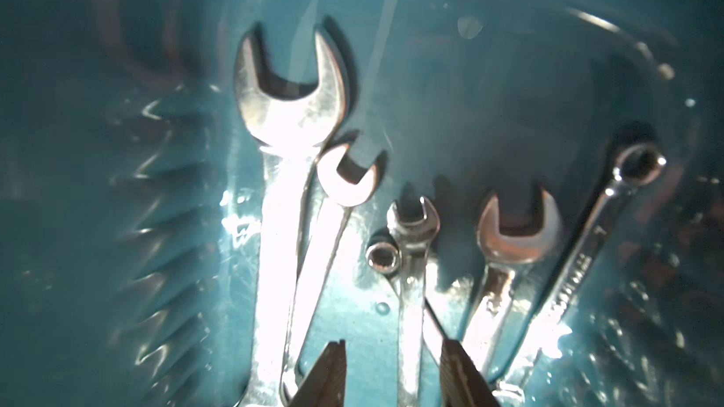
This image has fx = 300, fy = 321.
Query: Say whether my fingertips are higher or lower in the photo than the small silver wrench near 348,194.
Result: lower
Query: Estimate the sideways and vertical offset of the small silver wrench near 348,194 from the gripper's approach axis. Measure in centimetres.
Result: left 1.5 cm, then up 4.3 cm
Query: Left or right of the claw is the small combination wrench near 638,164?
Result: right
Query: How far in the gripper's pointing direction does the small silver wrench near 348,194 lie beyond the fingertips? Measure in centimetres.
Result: approx. 2.6 cm
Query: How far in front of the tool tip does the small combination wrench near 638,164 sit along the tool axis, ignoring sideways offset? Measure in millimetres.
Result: approx. 18 mm
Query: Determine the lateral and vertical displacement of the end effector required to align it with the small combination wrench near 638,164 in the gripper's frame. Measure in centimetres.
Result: right 7.1 cm, then up 5.6 cm
